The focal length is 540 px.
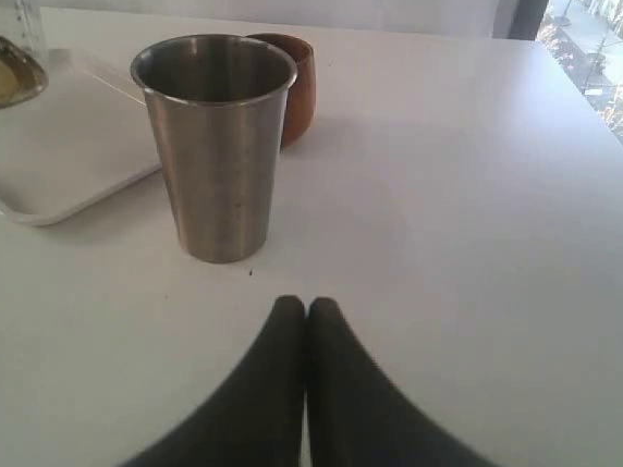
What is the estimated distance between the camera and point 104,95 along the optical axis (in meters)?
0.517

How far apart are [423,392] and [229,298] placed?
0.122 metres

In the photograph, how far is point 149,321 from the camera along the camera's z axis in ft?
1.010

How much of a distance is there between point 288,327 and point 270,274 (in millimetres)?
242

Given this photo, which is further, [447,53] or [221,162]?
[447,53]

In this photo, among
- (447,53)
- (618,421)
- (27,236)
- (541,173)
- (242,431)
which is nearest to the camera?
(242,431)

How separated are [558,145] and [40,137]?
17.92 inches

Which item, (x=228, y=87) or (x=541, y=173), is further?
(x=541, y=173)

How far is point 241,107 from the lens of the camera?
257mm

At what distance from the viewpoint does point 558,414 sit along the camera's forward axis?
0.280 metres

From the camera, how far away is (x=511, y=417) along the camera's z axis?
0.276 m

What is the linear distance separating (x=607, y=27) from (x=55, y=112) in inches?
72.33

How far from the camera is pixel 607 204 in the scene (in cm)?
42.5

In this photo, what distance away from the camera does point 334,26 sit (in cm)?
72.4

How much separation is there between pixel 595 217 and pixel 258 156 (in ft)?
0.891

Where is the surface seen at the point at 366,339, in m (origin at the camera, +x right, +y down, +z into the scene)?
(0.031, 0.060, 0.308)

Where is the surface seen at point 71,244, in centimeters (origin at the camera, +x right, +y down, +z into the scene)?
(-15.9, 0.7, 35.4)

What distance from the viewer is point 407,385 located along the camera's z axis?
28.6 centimetres

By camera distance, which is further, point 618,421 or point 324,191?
point 324,191

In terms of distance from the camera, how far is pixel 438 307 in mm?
330

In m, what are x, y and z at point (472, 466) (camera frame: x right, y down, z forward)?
(0.018, 0.026, 0.063)

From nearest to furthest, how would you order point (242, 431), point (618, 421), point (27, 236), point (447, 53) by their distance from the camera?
point (242, 431), point (618, 421), point (27, 236), point (447, 53)

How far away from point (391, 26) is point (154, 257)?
51.7cm
